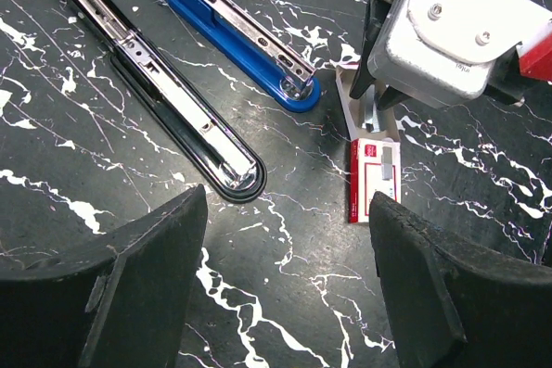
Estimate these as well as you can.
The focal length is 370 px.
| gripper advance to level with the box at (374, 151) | 111 millimeters |
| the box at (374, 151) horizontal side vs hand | right |
